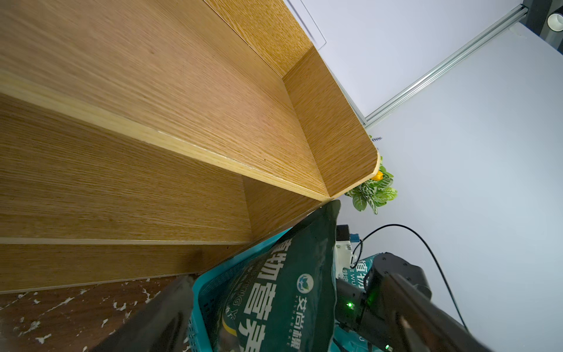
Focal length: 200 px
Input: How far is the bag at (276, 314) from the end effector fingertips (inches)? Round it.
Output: 6 in.
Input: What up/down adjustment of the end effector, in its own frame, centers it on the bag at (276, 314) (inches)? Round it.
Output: Down: 5 in.
